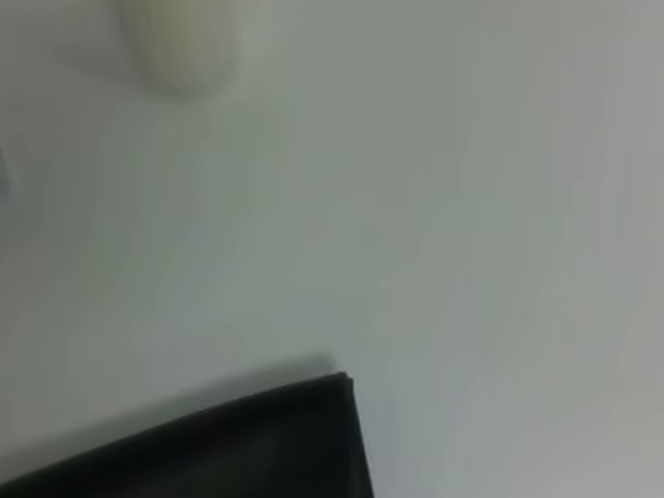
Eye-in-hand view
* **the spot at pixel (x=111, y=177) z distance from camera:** 57.0 cm
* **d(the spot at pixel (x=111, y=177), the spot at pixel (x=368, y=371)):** 15.8 cm
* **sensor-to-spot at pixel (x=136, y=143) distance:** 57.7 cm
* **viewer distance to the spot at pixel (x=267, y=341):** 54.3 cm
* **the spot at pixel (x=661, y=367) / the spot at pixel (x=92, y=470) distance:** 26.0 cm
